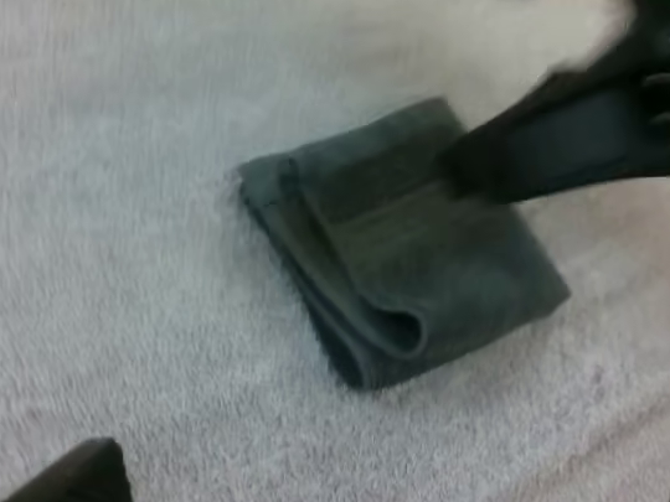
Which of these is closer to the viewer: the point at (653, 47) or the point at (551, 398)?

The point at (653, 47) is in front.

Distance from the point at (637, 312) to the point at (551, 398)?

~7.9 cm

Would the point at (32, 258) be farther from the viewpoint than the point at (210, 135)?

No

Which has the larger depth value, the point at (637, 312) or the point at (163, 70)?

The point at (637, 312) sits farther back.

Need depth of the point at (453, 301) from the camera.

It's 32.5 cm away.

